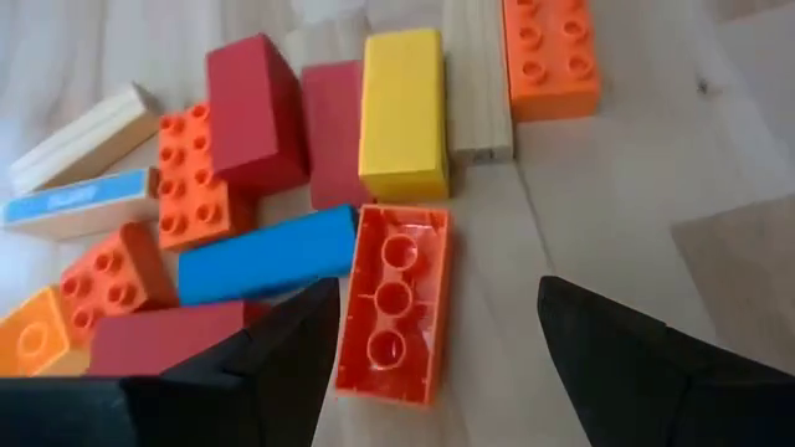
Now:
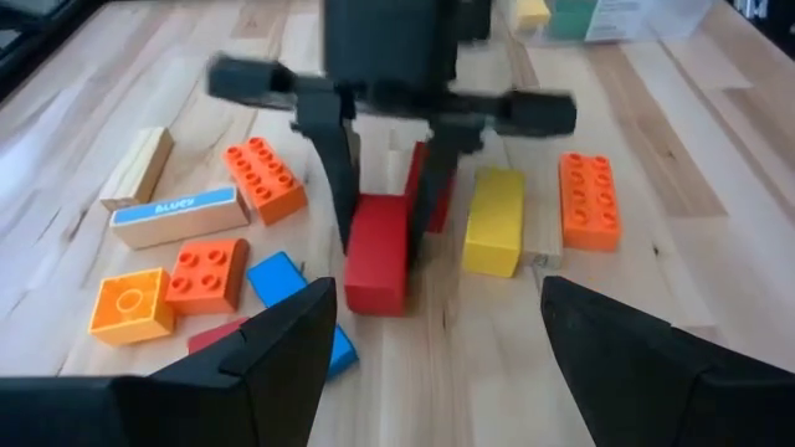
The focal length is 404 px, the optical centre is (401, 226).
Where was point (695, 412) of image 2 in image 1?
on the gripper
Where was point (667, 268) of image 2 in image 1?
[722, 112]
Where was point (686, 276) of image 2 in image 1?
[753, 117]
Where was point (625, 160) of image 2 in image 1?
out of view
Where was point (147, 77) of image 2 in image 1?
out of view
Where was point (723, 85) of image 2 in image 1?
out of view
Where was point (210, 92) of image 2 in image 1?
moved
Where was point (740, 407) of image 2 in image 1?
on the gripper
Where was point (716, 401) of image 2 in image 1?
on the gripper
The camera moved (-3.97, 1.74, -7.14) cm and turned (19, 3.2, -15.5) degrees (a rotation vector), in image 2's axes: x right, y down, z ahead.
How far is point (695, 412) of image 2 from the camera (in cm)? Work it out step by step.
Same point in image 1: it moves with the camera, so can't triangulate
Depth ≈ 5.8 cm
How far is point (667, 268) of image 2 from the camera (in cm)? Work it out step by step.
Same point in image 1: (722, 112)
Lens distortion: small
Corrected for the turn = (722, 112) rotated by (-19, -3.2, 15.5) degrees = (686, 331)
Shift in y = 331 - 268 = 63 px
Pixels from centre = 331 - 226 = 105 px
Depth = (focal length * move down - pixels from centre * move ahead) / shift = (404 * 1.74 - 105 * (-7.14)) / 63 = (702.96 - (-749.7)) / 63 = 1452.66 / 63 = 23.1 cm
